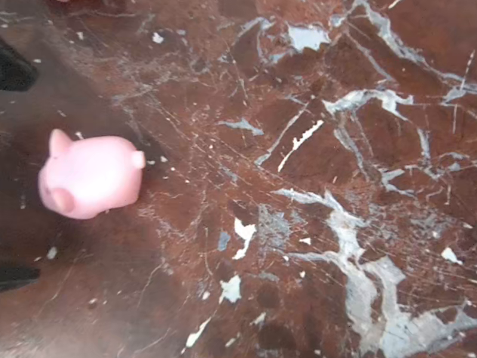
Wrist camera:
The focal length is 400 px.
How wide is the pig @ column 92, row 171, for grasping purposes? Tell me briefly.
Roughly 0.041 m.
What's the distance to the pig @ column 92, row 171 from the camera position? Tell me briefly.
Depth: 0.169 m.
